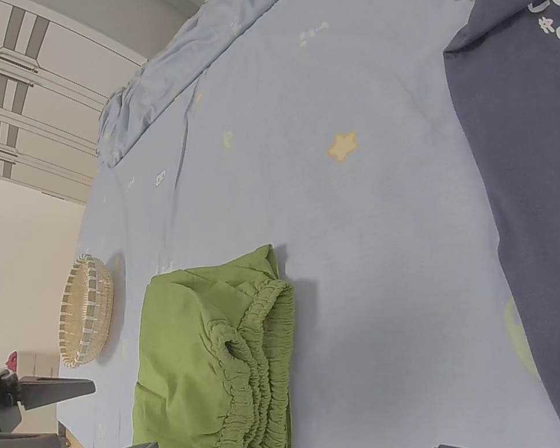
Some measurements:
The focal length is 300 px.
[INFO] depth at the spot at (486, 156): 0.191m.
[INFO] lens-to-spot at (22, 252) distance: 2.404m.
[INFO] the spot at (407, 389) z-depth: 0.168m.
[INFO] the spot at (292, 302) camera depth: 0.256m.
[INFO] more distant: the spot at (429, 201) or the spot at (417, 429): The spot at (429, 201).
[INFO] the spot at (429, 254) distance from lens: 0.198m.
